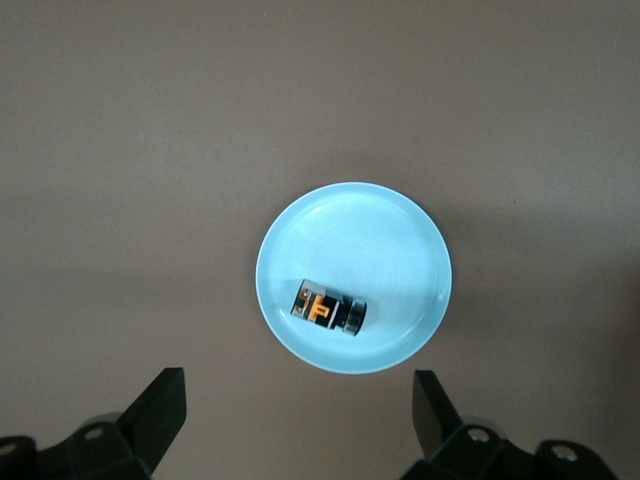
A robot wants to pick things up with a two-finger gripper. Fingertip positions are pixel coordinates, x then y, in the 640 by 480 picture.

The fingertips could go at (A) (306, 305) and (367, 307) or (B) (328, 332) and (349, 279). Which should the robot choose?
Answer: B

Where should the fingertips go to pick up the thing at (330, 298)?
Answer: [[289, 292], [371, 300]]

